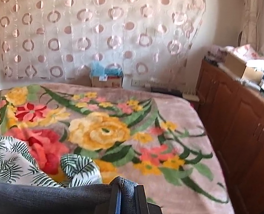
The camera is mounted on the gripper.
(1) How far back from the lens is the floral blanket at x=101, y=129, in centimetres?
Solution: The depth is 79.9 centimetres.
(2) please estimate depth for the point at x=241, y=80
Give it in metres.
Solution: 1.131 metres, roughly.
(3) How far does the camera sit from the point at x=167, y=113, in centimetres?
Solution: Depth: 98.7 centimetres.
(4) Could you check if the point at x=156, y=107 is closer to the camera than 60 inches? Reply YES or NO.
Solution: YES.
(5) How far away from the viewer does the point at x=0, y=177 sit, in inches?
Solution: Depth: 12.0 inches.
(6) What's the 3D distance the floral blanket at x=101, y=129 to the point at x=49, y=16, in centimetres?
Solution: Straight line: 142.7 centimetres.
